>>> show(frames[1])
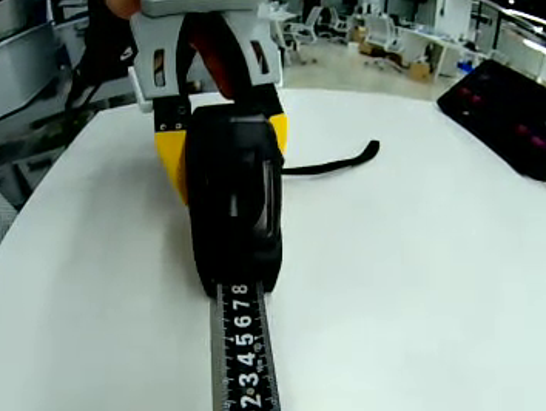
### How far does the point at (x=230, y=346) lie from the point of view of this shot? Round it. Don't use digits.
thirteen centimetres

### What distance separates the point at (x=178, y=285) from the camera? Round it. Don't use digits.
eighteen centimetres

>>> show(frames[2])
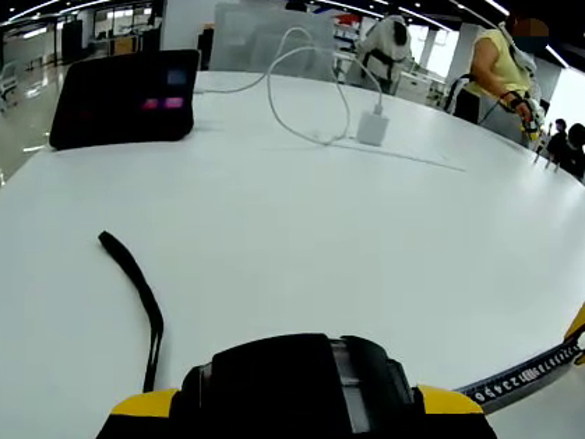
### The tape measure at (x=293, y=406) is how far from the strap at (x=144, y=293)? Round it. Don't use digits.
fifteen centimetres

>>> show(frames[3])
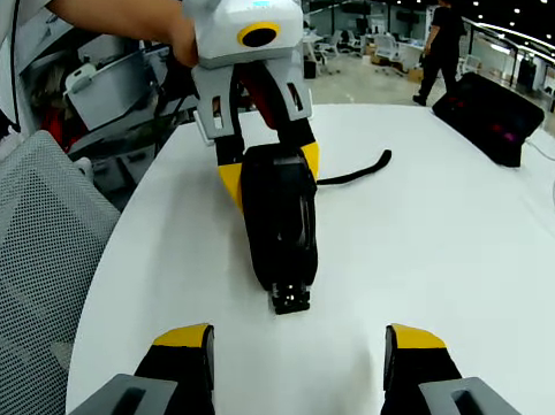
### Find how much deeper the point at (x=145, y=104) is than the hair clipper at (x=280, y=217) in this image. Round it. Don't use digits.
eighty-one centimetres

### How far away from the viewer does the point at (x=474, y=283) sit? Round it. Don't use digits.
fifteen centimetres

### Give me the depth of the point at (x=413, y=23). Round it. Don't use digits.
three hundred fifty-one centimetres

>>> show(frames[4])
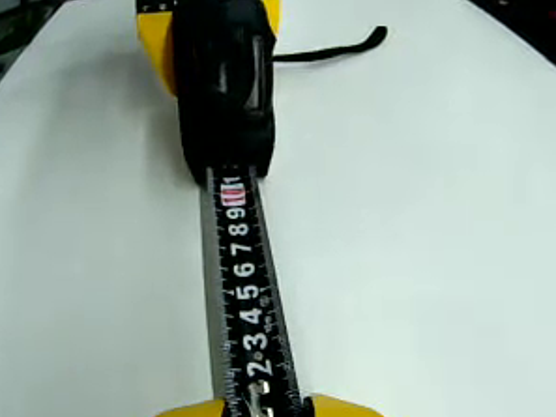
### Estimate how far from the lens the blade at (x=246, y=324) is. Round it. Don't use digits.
thirteen centimetres

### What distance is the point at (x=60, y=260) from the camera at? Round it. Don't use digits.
sixteen centimetres

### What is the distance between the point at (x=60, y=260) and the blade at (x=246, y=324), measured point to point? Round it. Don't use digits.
ten centimetres

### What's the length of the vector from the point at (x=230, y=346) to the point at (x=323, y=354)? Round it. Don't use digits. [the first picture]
five centimetres

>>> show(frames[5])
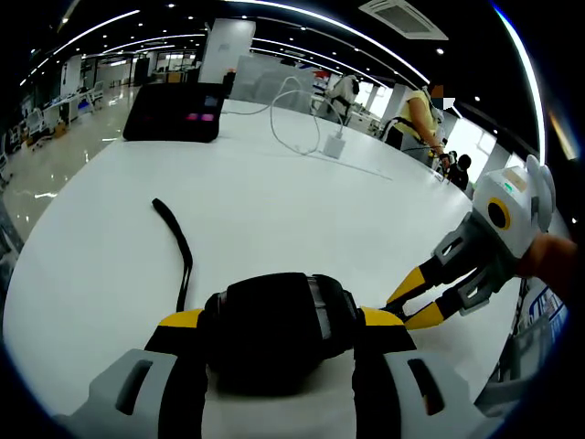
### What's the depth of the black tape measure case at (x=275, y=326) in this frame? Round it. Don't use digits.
seven centimetres

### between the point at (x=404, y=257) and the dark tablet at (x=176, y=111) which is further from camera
the dark tablet at (x=176, y=111)

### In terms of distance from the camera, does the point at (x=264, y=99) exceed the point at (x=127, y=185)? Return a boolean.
true

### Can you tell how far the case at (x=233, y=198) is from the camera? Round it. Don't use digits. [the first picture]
fifteen centimetres

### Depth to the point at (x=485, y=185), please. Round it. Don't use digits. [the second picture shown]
forty-eight centimetres

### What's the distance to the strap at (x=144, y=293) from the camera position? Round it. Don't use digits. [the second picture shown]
eighteen centimetres

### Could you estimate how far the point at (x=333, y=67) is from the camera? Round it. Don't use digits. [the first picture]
three hundred fifty centimetres

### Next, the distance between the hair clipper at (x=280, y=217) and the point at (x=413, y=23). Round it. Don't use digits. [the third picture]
five hundred ninety-six centimetres

